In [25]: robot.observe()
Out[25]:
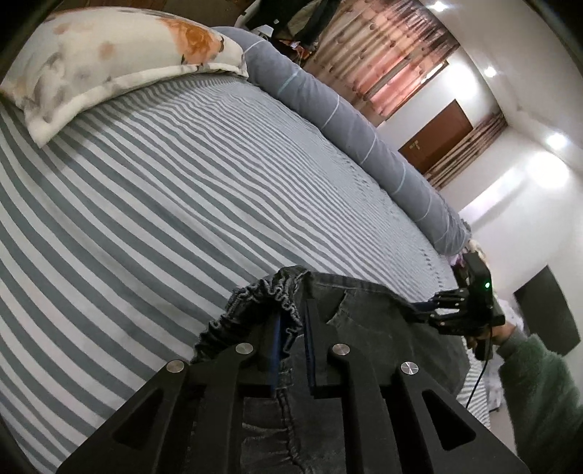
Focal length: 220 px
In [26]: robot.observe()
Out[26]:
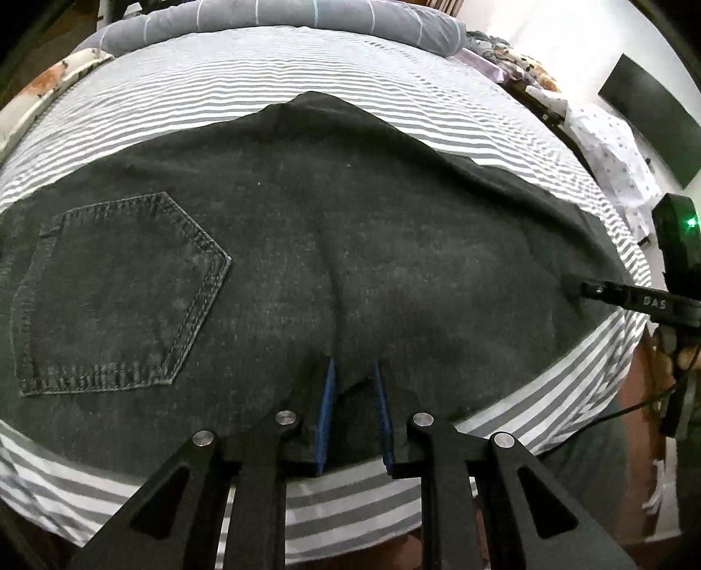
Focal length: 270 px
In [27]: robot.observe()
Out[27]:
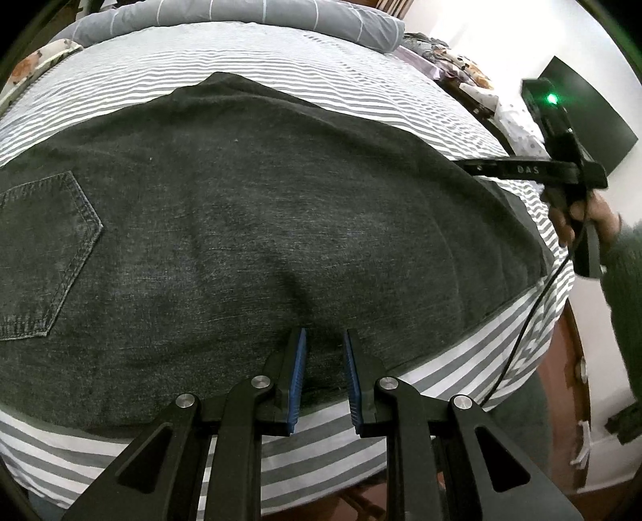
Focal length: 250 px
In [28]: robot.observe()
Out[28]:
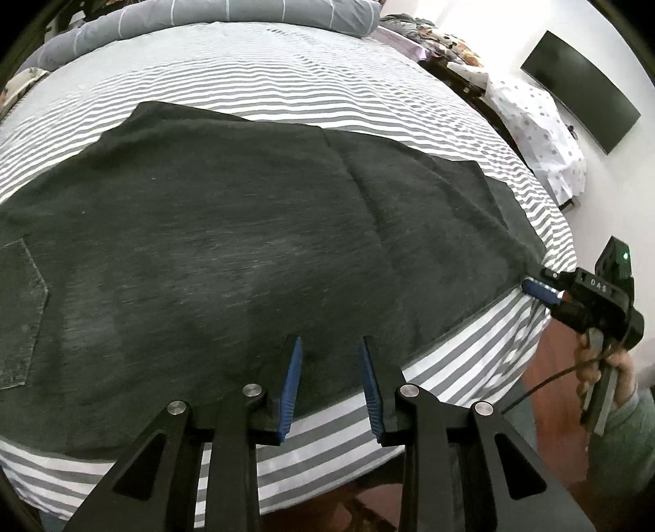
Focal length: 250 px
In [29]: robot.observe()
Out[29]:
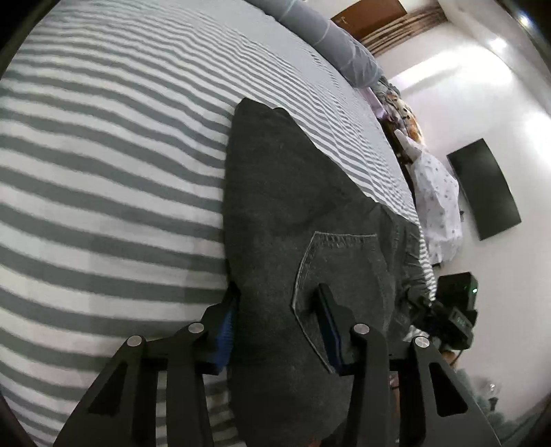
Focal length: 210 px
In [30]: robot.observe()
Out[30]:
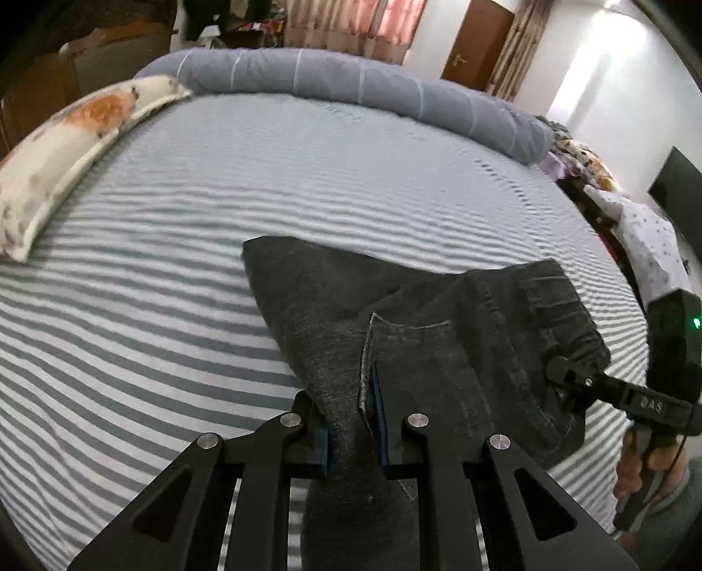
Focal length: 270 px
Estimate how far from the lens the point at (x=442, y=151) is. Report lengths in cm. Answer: 57.7 centimeters
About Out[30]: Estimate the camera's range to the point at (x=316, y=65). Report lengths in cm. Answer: 57.8 centimeters
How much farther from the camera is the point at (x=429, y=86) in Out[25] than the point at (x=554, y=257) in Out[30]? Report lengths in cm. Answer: 177.5 centimeters
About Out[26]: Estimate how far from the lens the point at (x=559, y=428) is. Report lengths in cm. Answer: 16.0 centimeters
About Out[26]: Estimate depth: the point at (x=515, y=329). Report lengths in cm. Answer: 16.8 centimeters
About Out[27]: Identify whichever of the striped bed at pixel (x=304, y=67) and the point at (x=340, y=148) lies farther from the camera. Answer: the striped bed at pixel (x=304, y=67)
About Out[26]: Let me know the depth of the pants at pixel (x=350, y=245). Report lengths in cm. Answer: 15.0 centimeters
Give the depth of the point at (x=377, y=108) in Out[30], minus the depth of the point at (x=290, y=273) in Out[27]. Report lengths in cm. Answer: 55.1 centimeters
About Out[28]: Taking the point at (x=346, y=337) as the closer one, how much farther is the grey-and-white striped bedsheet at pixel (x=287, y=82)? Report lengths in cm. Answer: 10.8 centimeters
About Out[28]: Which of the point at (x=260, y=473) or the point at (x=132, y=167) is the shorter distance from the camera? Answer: the point at (x=260, y=473)
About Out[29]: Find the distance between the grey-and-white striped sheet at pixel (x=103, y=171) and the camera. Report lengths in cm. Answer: 8.0 centimeters
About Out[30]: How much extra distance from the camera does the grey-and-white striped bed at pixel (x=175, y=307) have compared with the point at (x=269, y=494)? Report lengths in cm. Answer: 14.6 centimeters
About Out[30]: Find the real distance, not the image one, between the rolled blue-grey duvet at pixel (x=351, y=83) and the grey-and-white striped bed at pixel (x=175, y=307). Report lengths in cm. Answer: 78.4 centimeters
